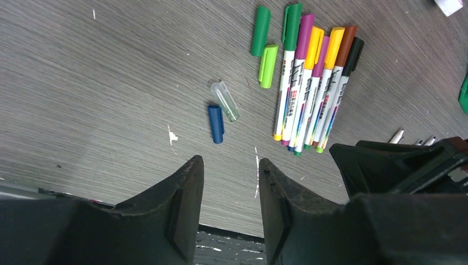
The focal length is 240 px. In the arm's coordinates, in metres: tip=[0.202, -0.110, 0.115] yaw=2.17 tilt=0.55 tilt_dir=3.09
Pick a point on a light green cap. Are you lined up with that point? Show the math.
Light green cap: pixel (270, 51)
Spot straight below the gripper: (195, 109)
Error right in the picture ~ 0.072 m
Error up in the picture ~ 0.054 m
Picture right, in the arm's axes = (cos(yaw), sin(yaw)) = (cos(2.17), sin(2.17)) = (-0.564, 0.826)
Picture up, in the arm's axes = (-sin(yaw), cos(yaw)) = (-0.826, -0.564)
Move = error right * picture right + error up * picture up = 0.072 * (-0.564, 0.826) + 0.054 * (-0.826, -0.564) = (-0.085, 0.029) m
New position = tip + move = (0.202, -0.110) + (-0.085, 0.029) = (0.117, -0.081) m
Distance to move = sqrt((-0.085)**2 + 0.029**2) = 0.090 m
Lined up (within 0.02 m)? 0.090 >= 0.02, so no
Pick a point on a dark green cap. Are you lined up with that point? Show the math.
Dark green cap: pixel (264, 14)
Spot straight below the gripper: (195, 109)
Error right in the picture ~ 0.062 m
Error up in the picture ~ 0.086 m
Picture right, in the arm's axes = (cos(yaw), sin(yaw)) = (cos(2.17), sin(2.17)) = (-0.564, 0.826)
Picture up, in the arm's axes = (-sin(yaw), cos(yaw)) = (-0.826, -0.564)
Move = error right * picture right + error up * picture up = 0.062 * (-0.564, 0.826) + 0.086 * (-0.826, -0.564) = (-0.106, 0.003) m
New position = tip + move = (0.202, -0.110) + (-0.106, 0.003) = (0.096, -0.107) m
Distance to move = sqrt((-0.106)**2 + 0.003**2) = 0.106 m
Lined up (within 0.02 m)? 0.106 >= 0.02, so no
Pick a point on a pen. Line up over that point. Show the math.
Pen: pixel (307, 19)
Spot straight below the gripper: (195, 109)
Error right in the picture ~ 0.107 m
Error up in the picture ~ 0.082 m
Picture right, in the arm's axes = (cos(yaw), sin(yaw)) = (cos(2.17), sin(2.17)) = (-0.564, 0.826)
Picture up, in the arm's axes = (-sin(yaw), cos(yaw)) = (-0.826, -0.564)
Move = error right * picture right + error up * picture up = 0.107 * (-0.564, 0.826) + 0.082 * (-0.826, -0.564) = (-0.128, 0.042) m
New position = tip + move = (0.202, -0.110) + (-0.128, 0.042) = (0.074, -0.068) m
Distance to move = sqrt((-0.128)**2 + 0.042**2) = 0.135 m
Lined up to begin with (within 0.02 m)? 0.135 >= 0.02, so no
